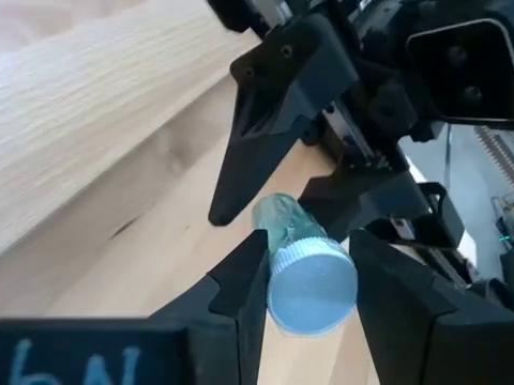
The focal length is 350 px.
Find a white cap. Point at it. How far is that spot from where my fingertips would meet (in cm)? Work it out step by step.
Where the fingertips would meet: at (310, 250), depth ≈ 10.9 cm
White cap: at (313, 281), depth ≈ 9.2 cm
Ahead = object depth - fingertip depth = 9.2 - 10.9 = -1.7 cm
Right of the fingertips ≈ -0.1 cm
Down from the fingertips ≈ 0.5 cm
Distance = √(ahead² + right² + down²) = √((-1.7)² + (-0.1)² + 0.5²) = 1.8 cm
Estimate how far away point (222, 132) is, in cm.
37.7
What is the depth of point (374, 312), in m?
0.08
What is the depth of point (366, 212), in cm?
15.6
